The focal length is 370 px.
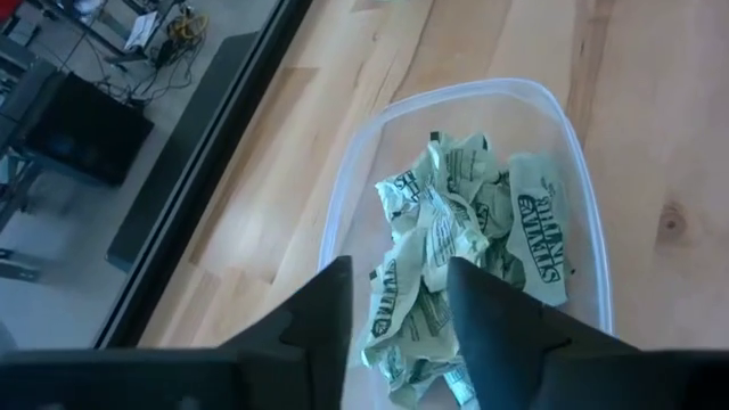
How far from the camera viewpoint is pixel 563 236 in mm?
127

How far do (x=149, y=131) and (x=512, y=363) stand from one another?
8.873ft

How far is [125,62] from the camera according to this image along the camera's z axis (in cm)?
270.6

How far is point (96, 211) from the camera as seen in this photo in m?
2.230

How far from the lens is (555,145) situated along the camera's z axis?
0.172 m

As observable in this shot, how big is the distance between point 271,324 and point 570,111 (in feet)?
0.564

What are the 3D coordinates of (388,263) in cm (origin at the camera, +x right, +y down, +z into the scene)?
(0.8, 2.1, 13.8)

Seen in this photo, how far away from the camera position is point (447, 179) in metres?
0.145

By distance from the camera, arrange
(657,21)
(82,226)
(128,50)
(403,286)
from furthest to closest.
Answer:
(128,50), (82,226), (657,21), (403,286)

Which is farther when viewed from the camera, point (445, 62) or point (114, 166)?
point (114, 166)

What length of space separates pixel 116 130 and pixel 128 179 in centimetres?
29.4

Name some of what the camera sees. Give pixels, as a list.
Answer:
- clear tub (581, 181)

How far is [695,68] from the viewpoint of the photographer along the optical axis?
0.513ft

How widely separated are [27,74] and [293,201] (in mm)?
2539

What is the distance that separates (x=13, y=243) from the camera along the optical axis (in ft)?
8.611

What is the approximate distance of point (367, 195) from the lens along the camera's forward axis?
21.2 centimetres

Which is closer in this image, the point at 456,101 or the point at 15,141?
the point at 456,101

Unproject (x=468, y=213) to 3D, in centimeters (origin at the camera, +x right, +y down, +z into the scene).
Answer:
(3.7, 0.2, 13.4)
